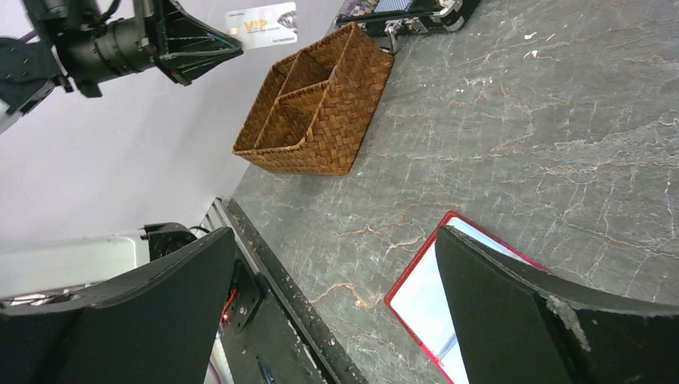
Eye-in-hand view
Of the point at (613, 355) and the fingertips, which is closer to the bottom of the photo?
The point at (613, 355).

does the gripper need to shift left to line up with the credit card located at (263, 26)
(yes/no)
Yes.

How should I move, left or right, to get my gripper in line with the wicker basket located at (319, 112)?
left

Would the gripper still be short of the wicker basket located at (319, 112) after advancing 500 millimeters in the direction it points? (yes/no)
No.

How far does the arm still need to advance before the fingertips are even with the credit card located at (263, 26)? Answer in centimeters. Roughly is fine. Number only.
32

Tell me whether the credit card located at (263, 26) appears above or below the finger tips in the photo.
Above.

